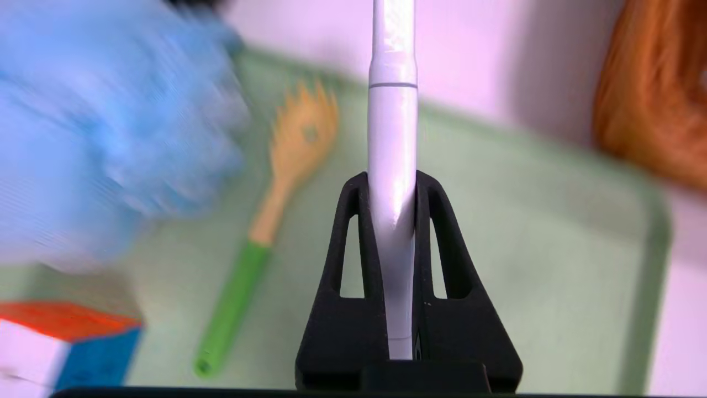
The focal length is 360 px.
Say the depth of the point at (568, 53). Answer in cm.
Looks like 26.6 centimetres.
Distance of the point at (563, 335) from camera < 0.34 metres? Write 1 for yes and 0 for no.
1
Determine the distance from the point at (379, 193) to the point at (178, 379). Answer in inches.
Around 6.5 inches, point to point.
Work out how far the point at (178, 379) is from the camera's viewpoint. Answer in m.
Its depth is about 0.199 metres.
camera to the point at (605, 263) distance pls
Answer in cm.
I'd estimate 22.3 centimetres.
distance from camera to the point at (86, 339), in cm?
It's roughly 15.8 centimetres from the lens.
